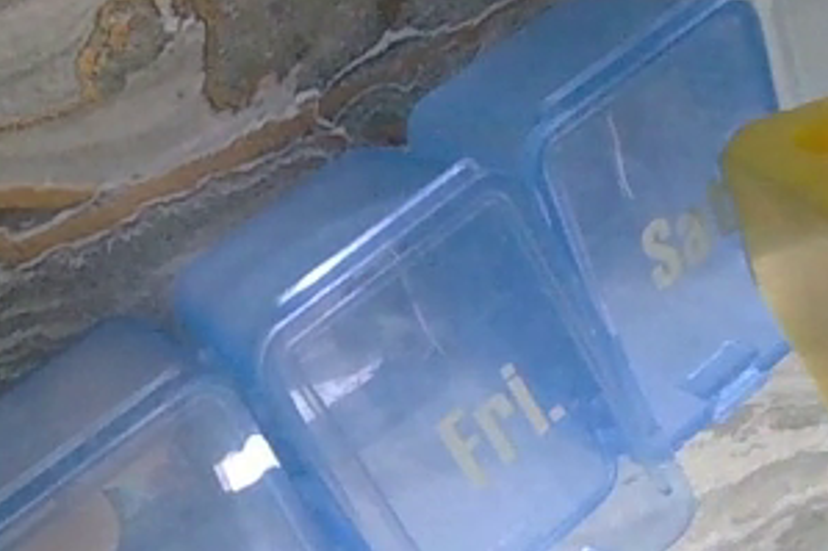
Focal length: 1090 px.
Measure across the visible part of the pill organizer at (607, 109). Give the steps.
Real span ≈ 4.2 cm
Edges: (537, 17), (785, 350)
Span in the image = √((785 - 537)² + (350 - 17)²) = 415 px
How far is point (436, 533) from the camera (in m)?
0.090
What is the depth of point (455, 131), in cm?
10.0
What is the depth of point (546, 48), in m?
0.103
